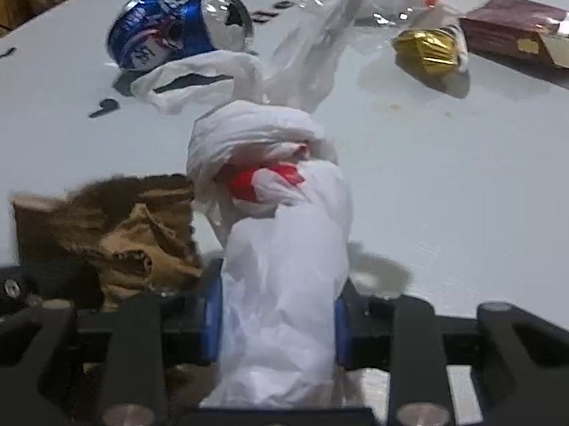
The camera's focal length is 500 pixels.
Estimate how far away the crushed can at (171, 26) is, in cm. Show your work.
Actual size: about 11.1 cm
Opposite edges: (106, 40), (248, 10)
Apparent size = sqrt((248 - 106)^2 + (40 - 10)^2) = 145 px
Depth = focal length * actual size / apparent size = 500 * 11.1 / 145 = 38.3 cm
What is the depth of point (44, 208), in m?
0.18
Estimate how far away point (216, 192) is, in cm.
14.9
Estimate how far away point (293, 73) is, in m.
0.16
